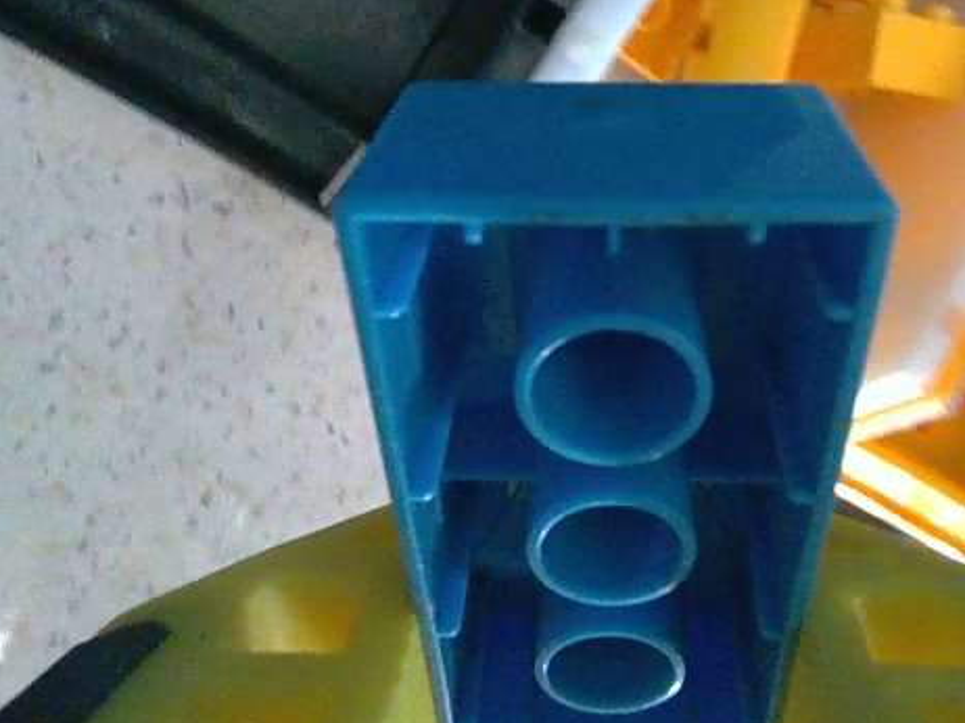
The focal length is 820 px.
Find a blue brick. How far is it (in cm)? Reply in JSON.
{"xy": [615, 283], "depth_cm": 5.7}
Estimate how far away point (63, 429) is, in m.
0.203
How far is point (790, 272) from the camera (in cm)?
6.1
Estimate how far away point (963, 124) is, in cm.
21.6
